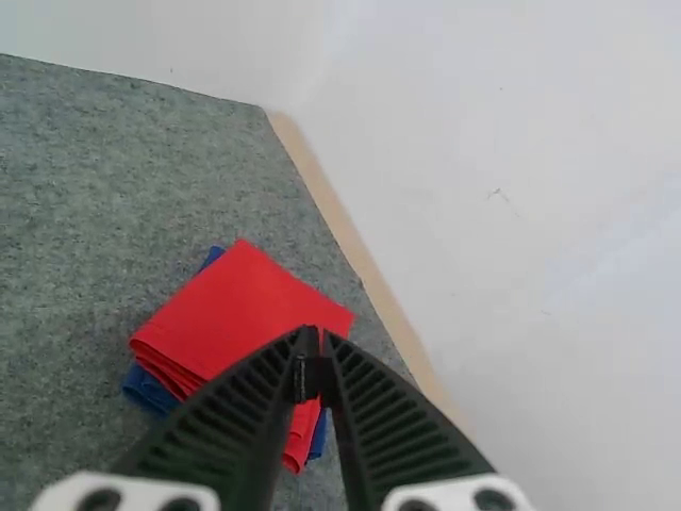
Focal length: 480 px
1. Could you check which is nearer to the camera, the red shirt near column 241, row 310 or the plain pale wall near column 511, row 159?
The red shirt
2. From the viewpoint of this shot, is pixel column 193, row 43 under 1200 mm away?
Yes
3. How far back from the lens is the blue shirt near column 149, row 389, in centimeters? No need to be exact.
Approx. 34 cm
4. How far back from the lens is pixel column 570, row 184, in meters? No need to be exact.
Approx. 0.47 m
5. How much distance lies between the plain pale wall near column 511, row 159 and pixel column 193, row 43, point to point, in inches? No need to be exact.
Approx. 15 in
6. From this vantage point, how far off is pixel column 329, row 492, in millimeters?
Approx. 393 mm
